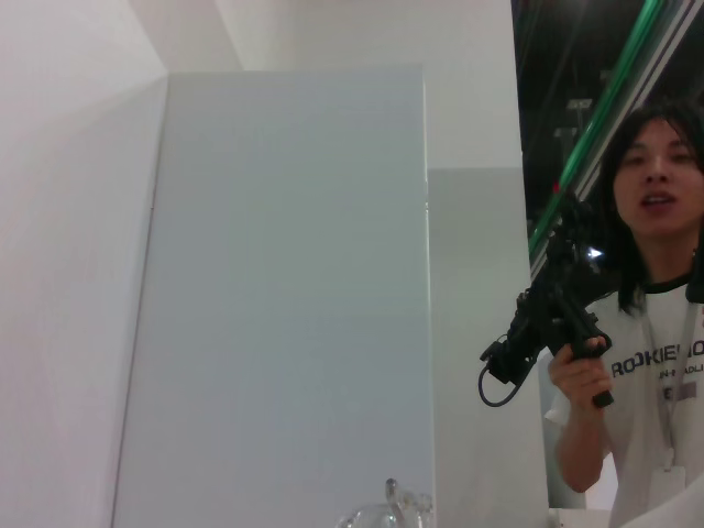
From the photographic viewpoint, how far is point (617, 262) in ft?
3.571

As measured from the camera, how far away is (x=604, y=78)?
13.517 feet

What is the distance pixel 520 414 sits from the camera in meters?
1.774

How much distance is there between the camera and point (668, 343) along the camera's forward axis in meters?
0.983

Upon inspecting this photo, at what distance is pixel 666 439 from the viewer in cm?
95.9

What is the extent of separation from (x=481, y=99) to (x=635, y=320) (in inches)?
47.77

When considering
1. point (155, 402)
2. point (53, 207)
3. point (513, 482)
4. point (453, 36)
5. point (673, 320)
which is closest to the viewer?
point (53, 207)

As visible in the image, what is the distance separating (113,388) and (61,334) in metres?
0.142

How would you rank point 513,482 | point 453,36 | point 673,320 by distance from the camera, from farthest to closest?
1. point 453,36
2. point 513,482
3. point 673,320

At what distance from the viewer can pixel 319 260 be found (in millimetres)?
873

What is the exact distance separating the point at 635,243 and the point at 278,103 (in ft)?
1.957

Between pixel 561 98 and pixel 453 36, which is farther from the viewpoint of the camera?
pixel 561 98

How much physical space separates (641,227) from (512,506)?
969 millimetres

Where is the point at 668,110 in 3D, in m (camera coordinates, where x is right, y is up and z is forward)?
(0.476, 0.230, 0.996)

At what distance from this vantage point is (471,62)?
6.992 feet

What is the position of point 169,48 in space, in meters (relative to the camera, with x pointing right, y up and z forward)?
(-0.288, 0.359, 1.113)

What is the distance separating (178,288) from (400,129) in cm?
36.9

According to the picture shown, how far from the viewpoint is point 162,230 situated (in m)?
0.906

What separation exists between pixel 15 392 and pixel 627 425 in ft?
2.729

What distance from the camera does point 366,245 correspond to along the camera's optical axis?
0.874 m

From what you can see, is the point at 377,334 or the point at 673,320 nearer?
the point at 377,334

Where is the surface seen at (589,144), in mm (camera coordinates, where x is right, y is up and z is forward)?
(1420, 709, 3925)

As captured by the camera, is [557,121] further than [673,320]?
Yes
